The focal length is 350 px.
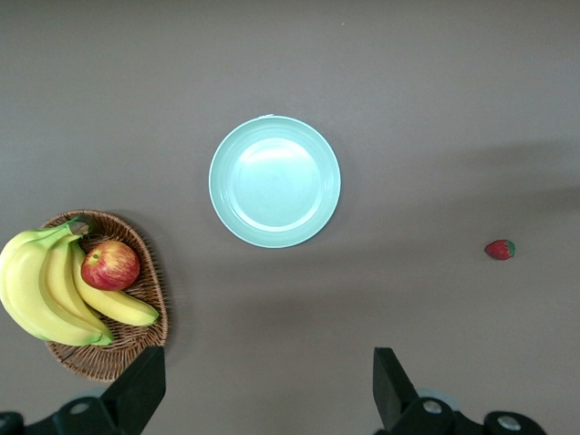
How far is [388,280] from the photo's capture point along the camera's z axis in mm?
563

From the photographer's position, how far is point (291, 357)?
58.0cm

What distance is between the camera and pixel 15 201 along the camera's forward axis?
56.9 cm

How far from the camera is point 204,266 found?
0.57m

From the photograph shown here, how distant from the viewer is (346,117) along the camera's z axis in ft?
1.77

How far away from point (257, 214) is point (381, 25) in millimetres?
341

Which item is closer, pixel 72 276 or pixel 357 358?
pixel 72 276

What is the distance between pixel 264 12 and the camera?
531 millimetres

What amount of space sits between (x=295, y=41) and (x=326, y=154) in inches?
7.00

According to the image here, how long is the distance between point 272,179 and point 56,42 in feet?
1.28

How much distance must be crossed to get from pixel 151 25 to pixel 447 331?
0.67 m

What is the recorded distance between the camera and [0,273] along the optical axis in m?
0.46

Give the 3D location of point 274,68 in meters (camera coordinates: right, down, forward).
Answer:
(-0.024, -0.226, 0.537)

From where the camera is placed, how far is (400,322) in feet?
1.86

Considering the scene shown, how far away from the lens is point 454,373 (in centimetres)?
57.3

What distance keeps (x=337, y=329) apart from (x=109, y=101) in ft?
1.67

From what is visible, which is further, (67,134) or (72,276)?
(67,134)

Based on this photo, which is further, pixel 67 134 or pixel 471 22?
pixel 67 134

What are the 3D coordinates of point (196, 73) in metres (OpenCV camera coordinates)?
(-0.143, -0.220, 0.542)

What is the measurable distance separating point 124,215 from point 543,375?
2.396 feet

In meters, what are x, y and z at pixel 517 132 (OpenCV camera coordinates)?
(0.349, -0.130, 0.536)
